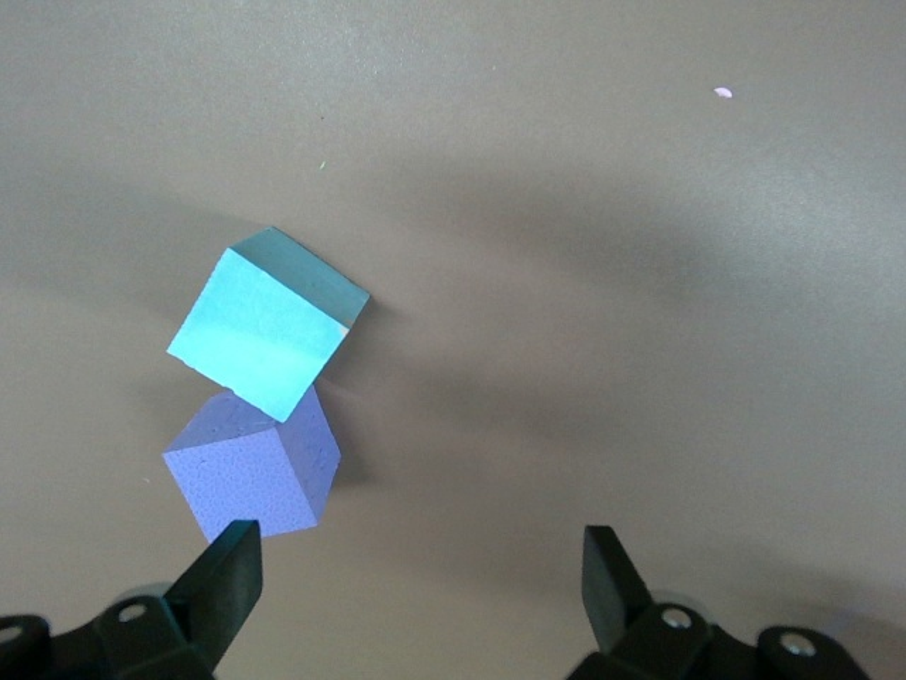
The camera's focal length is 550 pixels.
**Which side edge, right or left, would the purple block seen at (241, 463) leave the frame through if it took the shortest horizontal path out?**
Left.

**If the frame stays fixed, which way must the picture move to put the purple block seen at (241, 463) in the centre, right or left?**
Right.

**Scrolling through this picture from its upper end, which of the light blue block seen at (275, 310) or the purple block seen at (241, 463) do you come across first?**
The light blue block.

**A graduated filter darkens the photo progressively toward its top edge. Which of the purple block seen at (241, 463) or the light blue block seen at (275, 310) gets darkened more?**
The light blue block.

